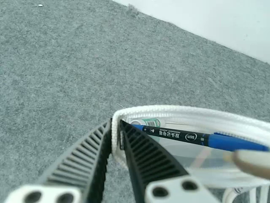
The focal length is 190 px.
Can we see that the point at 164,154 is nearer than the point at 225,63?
Yes

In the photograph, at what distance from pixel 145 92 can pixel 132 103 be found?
34 millimetres

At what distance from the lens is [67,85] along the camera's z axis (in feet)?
1.057

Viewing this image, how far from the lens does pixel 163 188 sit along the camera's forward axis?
0.245 ft

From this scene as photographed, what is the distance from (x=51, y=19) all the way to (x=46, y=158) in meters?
0.277

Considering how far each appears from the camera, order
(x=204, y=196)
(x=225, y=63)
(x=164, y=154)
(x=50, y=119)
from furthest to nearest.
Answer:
(x=225, y=63) > (x=50, y=119) > (x=164, y=154) > (x=204, y=196)

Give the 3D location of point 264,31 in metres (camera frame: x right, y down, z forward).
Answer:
(0.265, -0.146, 0.386)

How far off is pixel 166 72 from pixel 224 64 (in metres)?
0.124

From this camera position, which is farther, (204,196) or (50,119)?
(50,119)

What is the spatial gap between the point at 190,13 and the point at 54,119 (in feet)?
1.147

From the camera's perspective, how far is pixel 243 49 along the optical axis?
418 millimetres

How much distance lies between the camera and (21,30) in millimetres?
365

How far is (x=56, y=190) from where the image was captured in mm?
71

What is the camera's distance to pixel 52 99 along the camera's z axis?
0.307 m

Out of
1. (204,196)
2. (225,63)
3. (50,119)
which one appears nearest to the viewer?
(204,196)

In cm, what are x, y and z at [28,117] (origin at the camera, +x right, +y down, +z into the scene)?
(-15.9, 2.1, 28.8)

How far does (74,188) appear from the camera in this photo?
7.5 cm

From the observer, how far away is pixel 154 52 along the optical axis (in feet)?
1.254

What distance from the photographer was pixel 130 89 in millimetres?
335

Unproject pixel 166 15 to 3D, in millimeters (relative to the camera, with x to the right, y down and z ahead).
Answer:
(73, -199, 434)

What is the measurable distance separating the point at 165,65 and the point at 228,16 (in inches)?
6.71

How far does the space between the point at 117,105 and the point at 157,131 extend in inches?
6.51

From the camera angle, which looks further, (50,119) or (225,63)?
(225,63)
